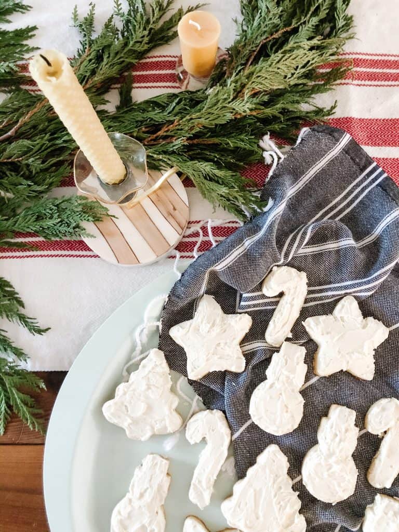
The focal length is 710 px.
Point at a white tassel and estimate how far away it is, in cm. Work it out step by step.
Location: (270, 153)
Endpoints: (265, 134), (273, 171)
Apparent size = sqrt((273 - 265)^2 + (171 - 134)^2) = 38 px
True size ≈ 3.6 cm
Distance = focal length * true size / apparent size = 710 * 3.6 / 38 = 67.3 cm
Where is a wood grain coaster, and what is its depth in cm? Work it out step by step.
Location: (143, 226)
Endpoints: (98, 255), (186, 197)
Apparent size = sqrt((186 - 98)^2 + (255 - 197)^2) = 105 px
True size ≈ 10.1 cm
Distance = focal length * true size / apparent size = 710 * 10.1 / 105 = 68.3 cm
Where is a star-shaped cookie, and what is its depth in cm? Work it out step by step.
Location: (346, 340)
Endpoints: (330, 315), (370, 380)
Apparent size = sqrt((370 - 330)^2 + (380 - 315)^2) = 76 px
True size ≈ 6.8 cm
Distance = focal length * true size / apparent size = 710 * 6.8 / 76 = 63.5 cm
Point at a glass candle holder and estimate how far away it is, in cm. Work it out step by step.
Location: (121, 188)
Endpoints: (80, 190), (146, 156)
Apparent size = sqrt((146 - 80)^2 + (190 - 156)^2) = 74 px
True size ≈ 6.9 cm
Distance = focal length * true size / apparent size = 710 * 6.9 / 74 = 66.2 cm
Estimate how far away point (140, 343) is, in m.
0.66
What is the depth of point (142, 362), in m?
0.65
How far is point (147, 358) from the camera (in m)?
0.65
